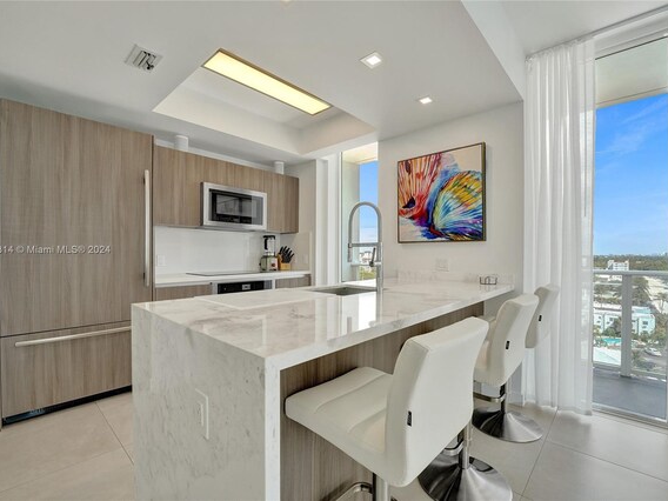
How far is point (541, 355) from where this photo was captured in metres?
2.33

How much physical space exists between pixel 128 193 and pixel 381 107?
217 centimetres

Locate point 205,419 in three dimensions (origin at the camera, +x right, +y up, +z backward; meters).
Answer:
(-0.38, -0.49, -0.94)

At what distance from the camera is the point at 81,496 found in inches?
60.1

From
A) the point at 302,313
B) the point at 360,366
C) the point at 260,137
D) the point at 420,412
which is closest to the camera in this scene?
the point at 420,412

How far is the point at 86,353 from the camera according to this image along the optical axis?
242 centimetres

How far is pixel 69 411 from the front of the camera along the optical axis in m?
2.35

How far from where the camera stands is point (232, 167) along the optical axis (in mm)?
3579

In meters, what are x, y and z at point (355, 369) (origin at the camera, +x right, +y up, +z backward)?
(0.09, -0.50, -1.34)

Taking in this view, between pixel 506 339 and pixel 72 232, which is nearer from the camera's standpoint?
pixel 506 339

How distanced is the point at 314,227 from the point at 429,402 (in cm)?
346

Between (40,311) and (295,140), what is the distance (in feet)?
9.63

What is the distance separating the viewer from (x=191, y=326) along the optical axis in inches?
39.7

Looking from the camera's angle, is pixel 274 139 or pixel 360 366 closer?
pixel 360 366

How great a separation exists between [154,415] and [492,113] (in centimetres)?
296

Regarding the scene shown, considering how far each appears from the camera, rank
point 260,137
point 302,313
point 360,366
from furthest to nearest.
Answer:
point 260,137, point 360,366, point 302,313

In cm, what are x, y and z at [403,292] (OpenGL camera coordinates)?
(41, -25, -189)

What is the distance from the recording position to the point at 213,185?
132 inches

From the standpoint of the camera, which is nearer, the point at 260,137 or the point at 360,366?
the point at 360,366

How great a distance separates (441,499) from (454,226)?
193 cm

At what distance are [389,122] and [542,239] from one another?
1.58 m

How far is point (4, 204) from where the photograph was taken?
6.84ft

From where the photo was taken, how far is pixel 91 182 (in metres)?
2.44
